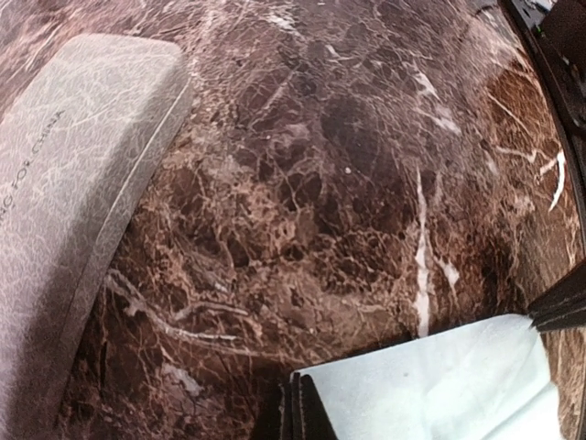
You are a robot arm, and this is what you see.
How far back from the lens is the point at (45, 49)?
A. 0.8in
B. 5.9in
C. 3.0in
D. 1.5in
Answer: B
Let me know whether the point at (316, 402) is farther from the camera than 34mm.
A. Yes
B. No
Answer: A
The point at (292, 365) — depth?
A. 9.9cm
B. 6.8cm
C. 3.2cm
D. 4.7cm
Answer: A
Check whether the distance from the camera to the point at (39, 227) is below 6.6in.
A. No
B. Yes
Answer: B
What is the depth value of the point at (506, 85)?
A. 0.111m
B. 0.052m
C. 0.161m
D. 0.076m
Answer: C
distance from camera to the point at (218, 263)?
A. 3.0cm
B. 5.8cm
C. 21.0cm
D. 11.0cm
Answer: D
